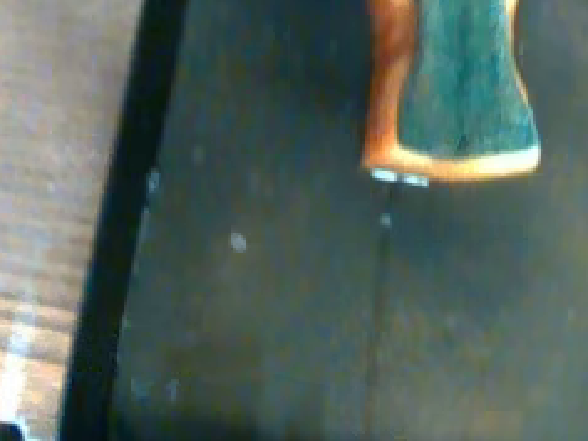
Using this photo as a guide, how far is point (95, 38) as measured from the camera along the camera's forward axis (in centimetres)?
26.8

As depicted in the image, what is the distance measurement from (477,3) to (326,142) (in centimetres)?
6.6

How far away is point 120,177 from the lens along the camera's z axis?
0.765 feet

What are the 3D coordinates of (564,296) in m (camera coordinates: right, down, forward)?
(0.091, 0.025, 0.267)

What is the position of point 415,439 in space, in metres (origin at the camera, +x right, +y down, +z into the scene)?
(0.038, 0.069, 0.254)

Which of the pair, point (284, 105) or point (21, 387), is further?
point (284, 105)

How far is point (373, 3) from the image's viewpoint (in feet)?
0.881

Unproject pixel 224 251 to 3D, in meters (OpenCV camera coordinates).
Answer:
(-0.022, 0.010, 0.258)

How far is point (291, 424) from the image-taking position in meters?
0.251

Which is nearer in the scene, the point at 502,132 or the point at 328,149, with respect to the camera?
the point at 502,132

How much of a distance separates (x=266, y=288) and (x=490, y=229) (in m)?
0.077

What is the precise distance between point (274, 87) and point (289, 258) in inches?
2.27

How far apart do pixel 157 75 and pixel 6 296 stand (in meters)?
0.082

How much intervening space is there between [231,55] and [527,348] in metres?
0.138

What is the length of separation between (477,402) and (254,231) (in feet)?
0.296

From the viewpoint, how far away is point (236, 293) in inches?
10.10

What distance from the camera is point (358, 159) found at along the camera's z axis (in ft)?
0.880

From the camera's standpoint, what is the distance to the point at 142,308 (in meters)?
0.253

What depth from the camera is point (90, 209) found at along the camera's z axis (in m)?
0.259

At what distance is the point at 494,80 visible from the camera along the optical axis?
9.76 inches
